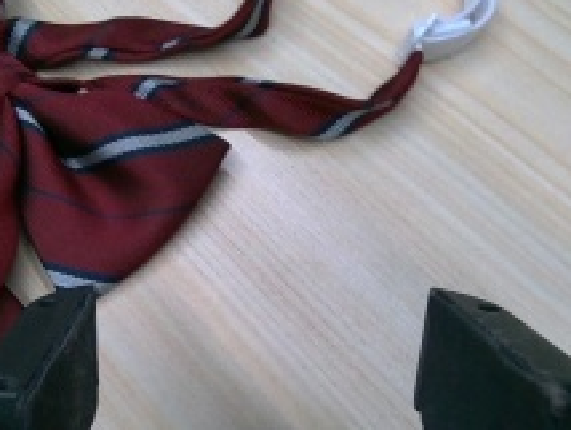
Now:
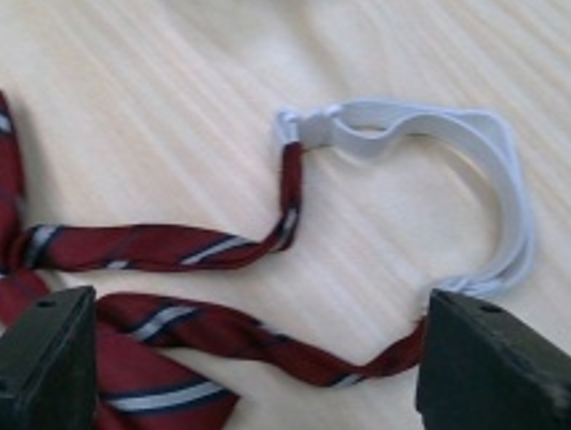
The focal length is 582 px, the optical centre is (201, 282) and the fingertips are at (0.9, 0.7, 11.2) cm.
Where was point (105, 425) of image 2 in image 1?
[89, 189]
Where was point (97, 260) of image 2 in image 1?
[78, 47]
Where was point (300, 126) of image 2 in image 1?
out of view
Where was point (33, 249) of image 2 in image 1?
[13, 40]
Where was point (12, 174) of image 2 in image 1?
out of view
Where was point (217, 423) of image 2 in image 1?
[209, 169]
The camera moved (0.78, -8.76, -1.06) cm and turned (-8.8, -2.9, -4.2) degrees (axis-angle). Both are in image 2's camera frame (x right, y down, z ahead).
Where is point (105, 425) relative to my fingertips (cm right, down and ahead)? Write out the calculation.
Match in image 1: (89, 189)
Lens distortion: small
Corrected for the turn = (89, 189) rotated by (8.8, 2.9, 4.2) degrees = (126, 88)
Shift in y = 88 - 425 = -337 px
Pixels from centre = 88 - 282 = -194 px
Depth = (focal length * move down - pixels from centre * move ahead) / shift = (582 * (-8.76) - (-194) * (-1.06)) / (-337) = (-5098.32 - 205.64) / (-337) = -5303.96 / (-337) = 15.7 cm
Right of the camera = (x - centre x) * depth / focal length = (105 - 201) * 15.7 / 582 = -2.6 cm
Down from the camera = (y - centre y) * depth / focal length = (425 - 282) * 15.7 / 582 = 3.9 cm
From the fingertips = (right, down, depth) - fingertips = (-2.6, 3.9, 15.7) - (0.9, 0.7, 11.2) = (-3.5, 3.2, 4.5) cm
Between the fingers? no
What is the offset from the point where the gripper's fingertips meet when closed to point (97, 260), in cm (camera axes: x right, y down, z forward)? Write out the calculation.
Match in image 1: (78, 47)
Lens distortion: small
Corrected for the turn = (78, 47) rotated by (8.8, 2.9, 4.2) degrees = (122, -70)
Shift in y = -70 - 260 = -330 px
Pixels from centre = -70 - 282 = -352 px
Depth = (focal length * move down - pixels from centre * move ahead) / shift = (582 * (-8.76) - (-352) * (-1.06)) / (-330) = (-5098.32 - 373.12) / (-330) = -5471.44 / (-330) = 16.6 cm
Right of the camera = (x - centre x) * depth / focal length = (97 - 201) * 16.6 / 582 = -3.0 cm
Down from the camera = (y - centre y) * depth / focal length = (260 - 282) * 16.6 / 582 = -0.6 cm
From the fingertips = (right, down, depth) - fingertips = (-3.0, -0.6, 16.6) - (0.9, 0.7, 11.2) = (-3.9, -1.3, 5.4) cm
Between the fingers? no
